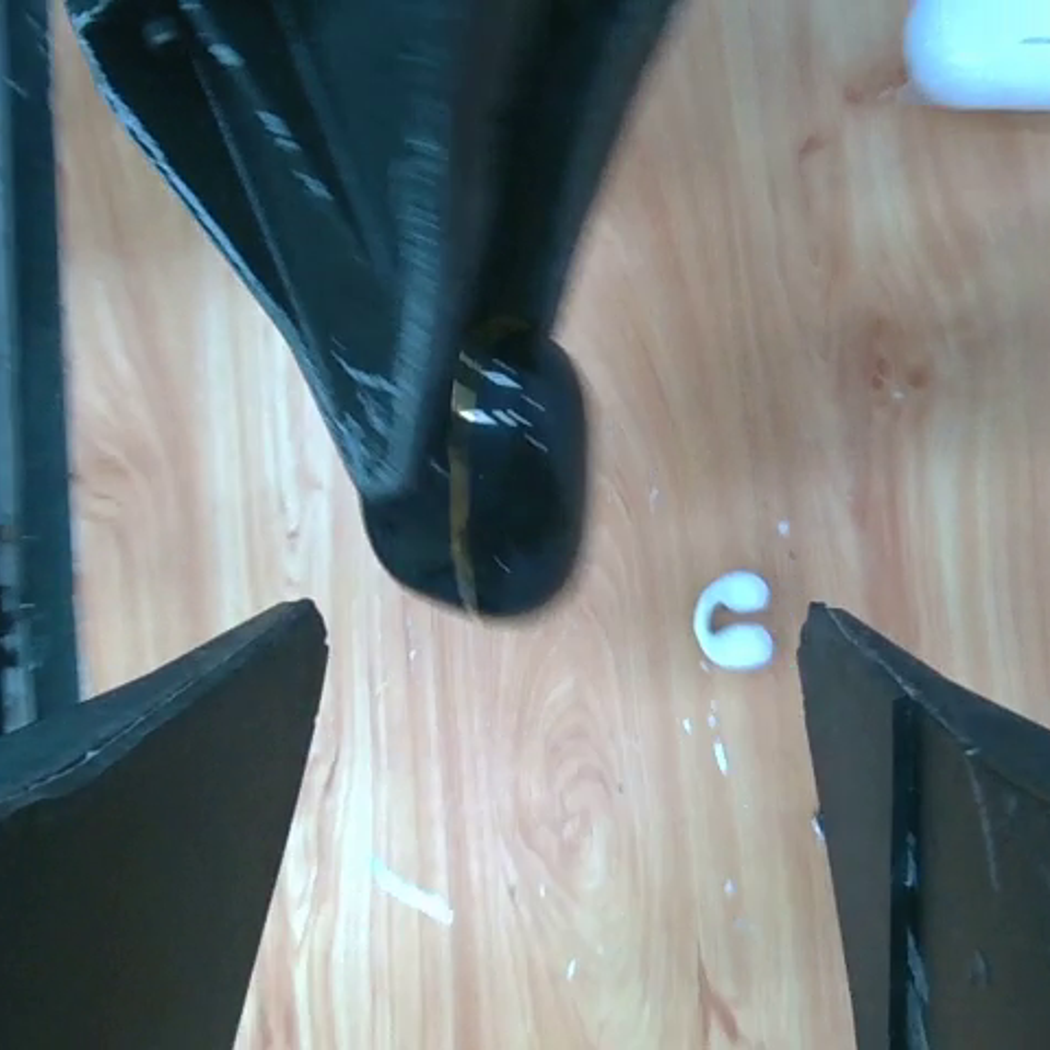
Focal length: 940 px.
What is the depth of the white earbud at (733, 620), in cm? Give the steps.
Actual span ≈ 2.8 cm
Edges: (733, 572), (733, 670)
Span in the image = 670 - 572 = 98 px
Depth = focal length · actual span / span in the image = 940 · 2.8 / 98 = 26.9 cm
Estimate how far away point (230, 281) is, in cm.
31.6
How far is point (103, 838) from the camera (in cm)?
8.5
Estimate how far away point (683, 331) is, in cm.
28.9
